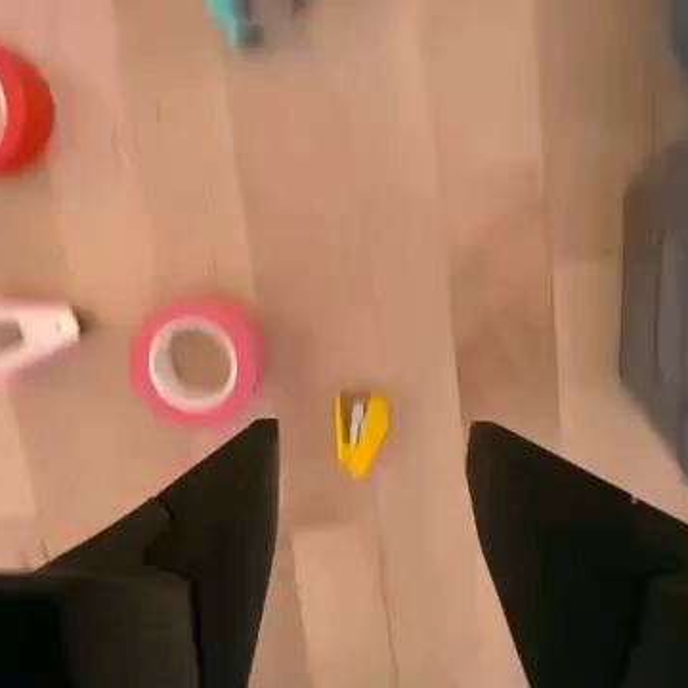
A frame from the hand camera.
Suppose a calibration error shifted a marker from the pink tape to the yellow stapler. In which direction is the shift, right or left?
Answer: right
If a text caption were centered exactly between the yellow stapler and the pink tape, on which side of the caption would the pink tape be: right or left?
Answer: left
